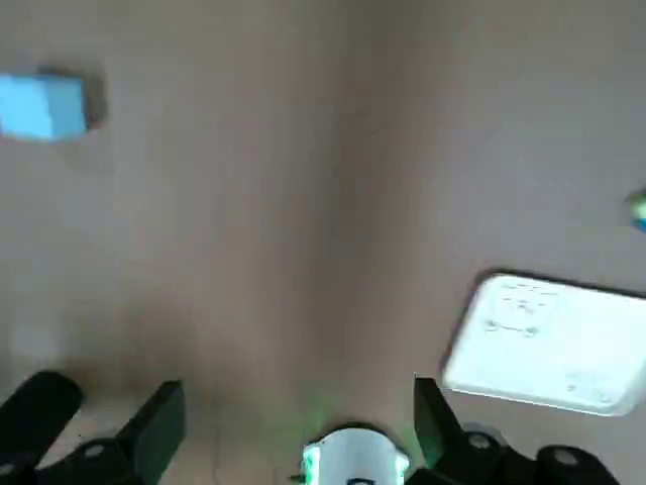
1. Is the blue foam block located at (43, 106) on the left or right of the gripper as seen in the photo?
Left.
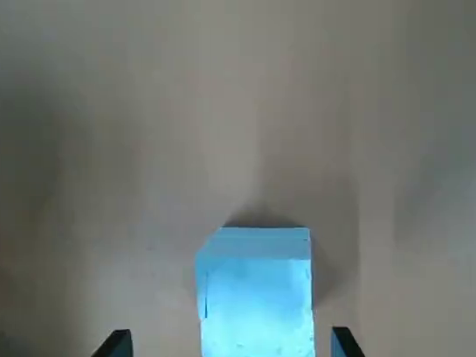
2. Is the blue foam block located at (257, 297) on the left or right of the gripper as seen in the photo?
Right.
